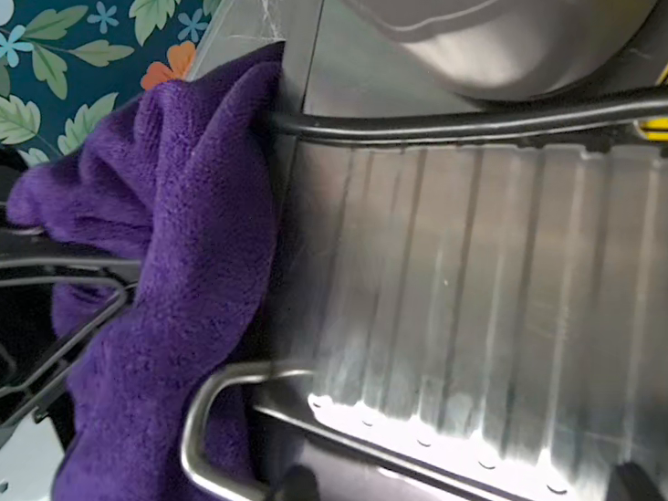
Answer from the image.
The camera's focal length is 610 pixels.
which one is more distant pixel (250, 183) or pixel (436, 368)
pixel (250, 183)

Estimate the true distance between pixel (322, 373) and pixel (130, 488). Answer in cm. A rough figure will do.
approximately 6 centimeters

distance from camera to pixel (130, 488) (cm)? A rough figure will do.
approximately 18 centimeters

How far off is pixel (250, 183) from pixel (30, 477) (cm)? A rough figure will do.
approximately 32 centimeters

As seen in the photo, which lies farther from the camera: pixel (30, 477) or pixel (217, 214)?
pixel (30, 477)

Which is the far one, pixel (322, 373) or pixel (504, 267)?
pixel (322, 373)

